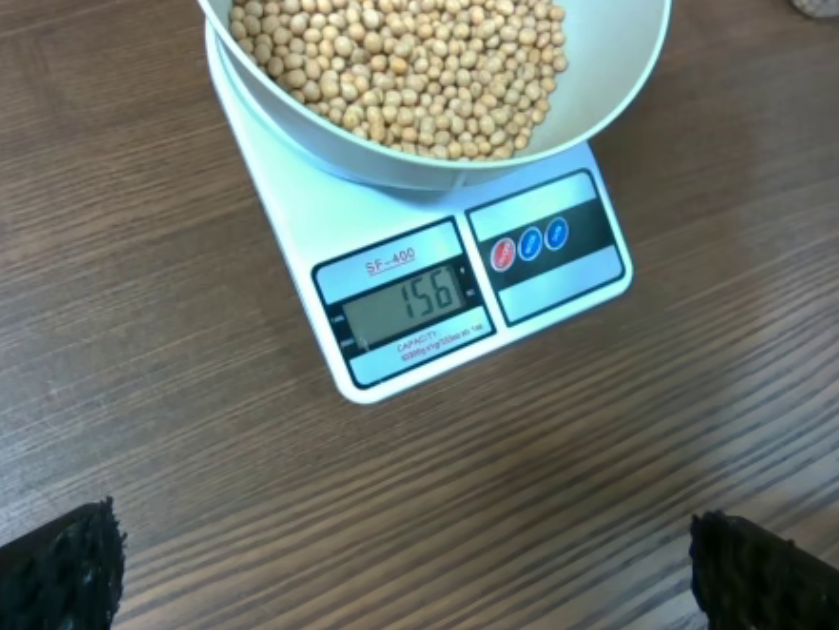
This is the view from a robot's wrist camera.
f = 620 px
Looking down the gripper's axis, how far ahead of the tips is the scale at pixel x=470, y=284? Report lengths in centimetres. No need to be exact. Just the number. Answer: 18
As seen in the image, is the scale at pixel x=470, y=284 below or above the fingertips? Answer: above
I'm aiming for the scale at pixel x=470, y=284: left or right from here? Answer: right
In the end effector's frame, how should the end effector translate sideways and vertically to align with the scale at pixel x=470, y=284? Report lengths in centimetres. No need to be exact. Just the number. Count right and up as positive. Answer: [2, -3]
